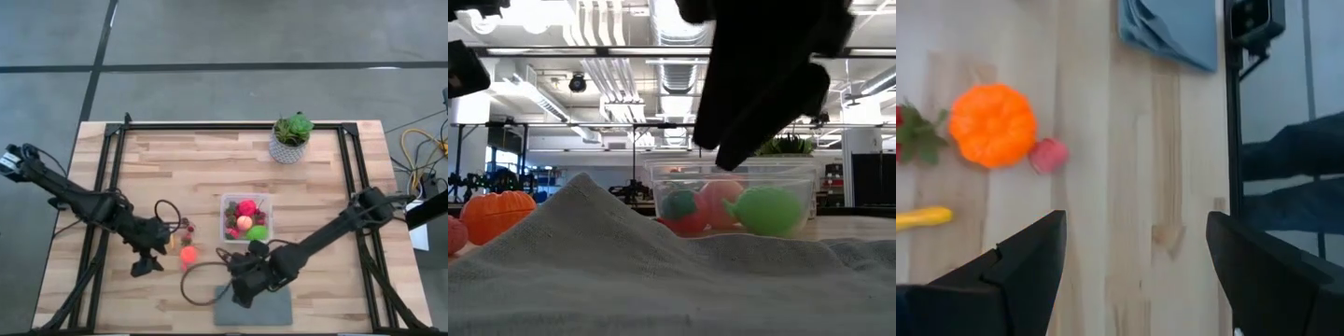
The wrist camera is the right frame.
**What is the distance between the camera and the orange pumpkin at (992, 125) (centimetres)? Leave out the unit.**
17.7

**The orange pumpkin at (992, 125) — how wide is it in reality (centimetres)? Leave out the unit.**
5.0

